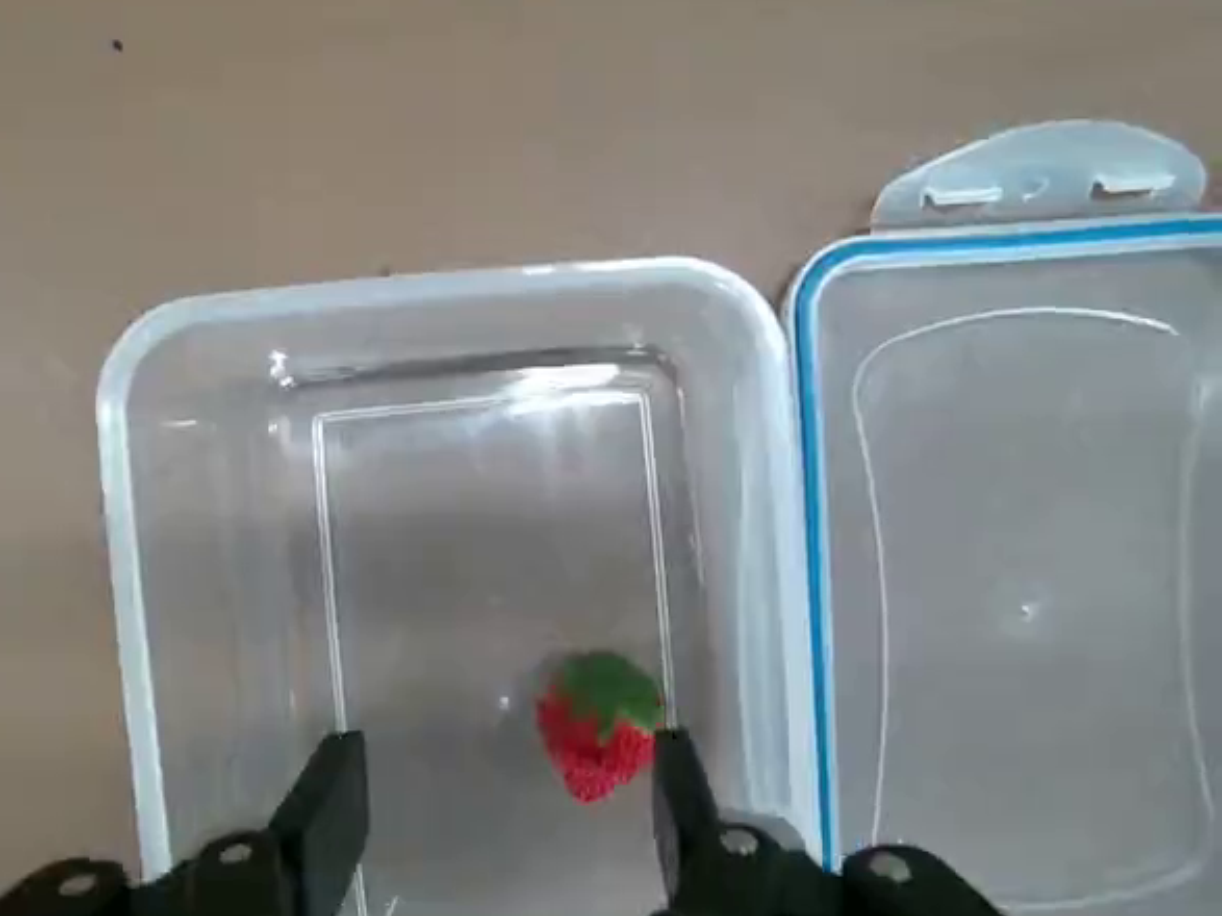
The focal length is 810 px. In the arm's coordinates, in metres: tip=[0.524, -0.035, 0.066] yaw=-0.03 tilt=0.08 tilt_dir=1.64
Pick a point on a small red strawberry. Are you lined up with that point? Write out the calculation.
Small red strawberry: at (596, 738)
Spot straight below the gripper: (529, 671)
Gap right in the picture ~ 0.017 m
Gap up in the picture ~ -0.011 m
Picture right, in the arm's axes = (cos(yaw), sin(yaw)) = (cos(-0.03), sin(-0.03)) = (1.000, -0.030)
Picture up, in the arm's axes = (-sin(yaw), cos(yaw)) = (0.030, 1.000)
Move = gap right * picture right + gap up * picture up = 0.017 * (1.000, -0.030) + (-0.011) * (0.030, 1.000) = (0.017, -0.012) m
Goal = tip + move = (0.524, -0.035) + (0.017, -0.012) = (0.541, -0.047) m
Distance to move = sqrt(0.017**2 + (-0.012)**2) = 0.021 m
Lined up (within 0.02 m)? 0.021 >= 0.02, so no
